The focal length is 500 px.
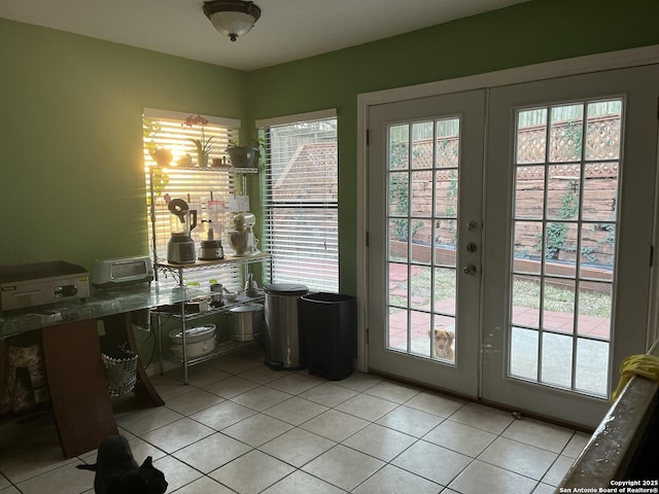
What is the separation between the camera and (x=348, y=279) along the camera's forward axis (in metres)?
3.92

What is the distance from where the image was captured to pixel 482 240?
10.4 feet

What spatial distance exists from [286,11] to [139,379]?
2514 mm

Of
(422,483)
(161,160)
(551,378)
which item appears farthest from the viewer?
(161,160)

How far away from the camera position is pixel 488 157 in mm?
3080

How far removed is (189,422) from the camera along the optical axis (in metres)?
3.07

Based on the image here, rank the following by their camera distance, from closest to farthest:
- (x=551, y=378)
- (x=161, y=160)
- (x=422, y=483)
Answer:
(x=422, y=483) < (x=551, y=378) < (x=161, y=160)

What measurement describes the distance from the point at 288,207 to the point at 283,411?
1.80 m

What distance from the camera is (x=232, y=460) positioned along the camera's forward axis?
8.59ft

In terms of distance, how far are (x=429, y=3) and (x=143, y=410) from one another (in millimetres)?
3071

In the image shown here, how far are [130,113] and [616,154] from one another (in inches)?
124

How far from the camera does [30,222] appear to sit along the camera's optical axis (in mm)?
3150

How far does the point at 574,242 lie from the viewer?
2826mm

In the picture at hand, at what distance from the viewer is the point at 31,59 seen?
3105 mm

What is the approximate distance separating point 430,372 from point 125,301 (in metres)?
2.08

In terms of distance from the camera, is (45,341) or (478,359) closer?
(45,341)

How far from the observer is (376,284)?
3.73 metres

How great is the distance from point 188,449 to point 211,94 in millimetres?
2775

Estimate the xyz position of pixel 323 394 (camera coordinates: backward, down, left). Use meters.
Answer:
(-3.45, 1.02, 0.04)

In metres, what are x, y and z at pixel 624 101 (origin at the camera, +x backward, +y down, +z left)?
(-2.61, -0.76, -1.54)

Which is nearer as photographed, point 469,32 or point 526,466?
point 526,466

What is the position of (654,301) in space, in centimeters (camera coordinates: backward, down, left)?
(-261, 28, -170)

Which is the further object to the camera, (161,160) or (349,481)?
(161,160)
